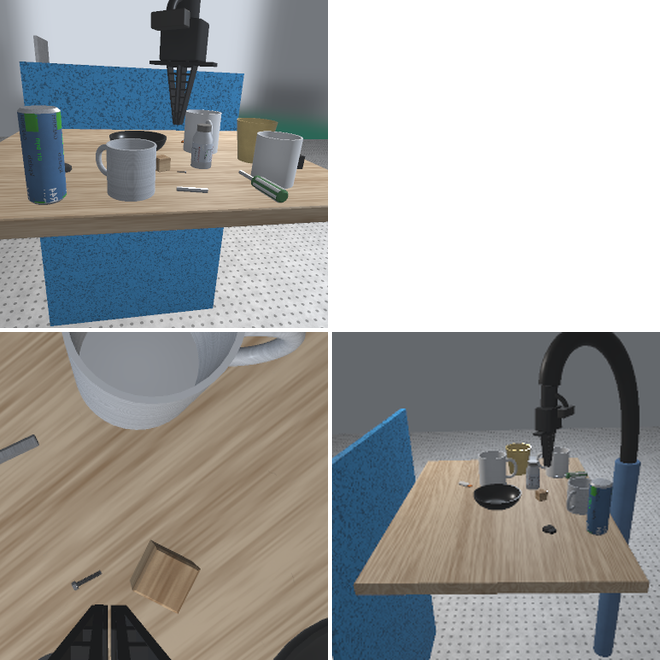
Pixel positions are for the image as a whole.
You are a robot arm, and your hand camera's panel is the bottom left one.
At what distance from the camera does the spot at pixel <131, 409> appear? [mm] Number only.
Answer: 183
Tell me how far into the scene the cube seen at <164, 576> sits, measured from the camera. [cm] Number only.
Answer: 22.5
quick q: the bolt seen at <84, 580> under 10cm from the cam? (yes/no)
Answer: No.
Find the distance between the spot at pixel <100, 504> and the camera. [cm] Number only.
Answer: 24.7
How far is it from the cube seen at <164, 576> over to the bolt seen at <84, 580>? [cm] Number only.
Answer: 5.1
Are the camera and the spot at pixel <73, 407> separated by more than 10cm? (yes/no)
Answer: Yes.
